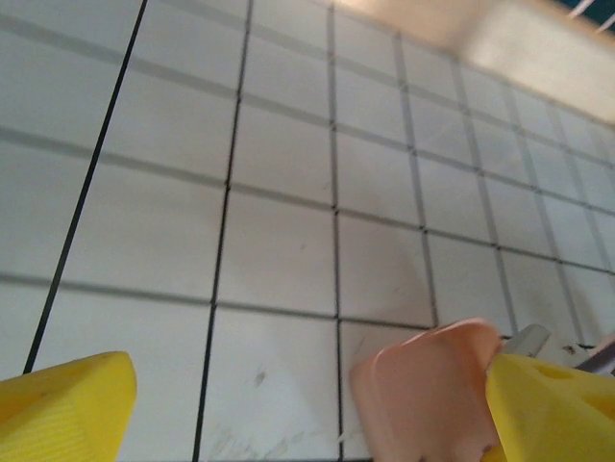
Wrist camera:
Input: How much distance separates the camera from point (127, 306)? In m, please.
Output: Around 0.248 m
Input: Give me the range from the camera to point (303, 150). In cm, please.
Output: Around 36.3 cm
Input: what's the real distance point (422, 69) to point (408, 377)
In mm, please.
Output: Around 394 mm
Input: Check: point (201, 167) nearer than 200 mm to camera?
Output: No
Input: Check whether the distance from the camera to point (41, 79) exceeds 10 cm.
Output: Yes
